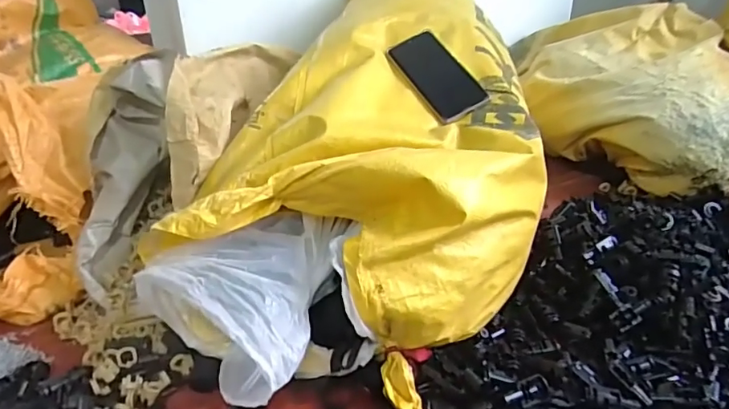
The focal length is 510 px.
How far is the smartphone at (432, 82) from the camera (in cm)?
72.7
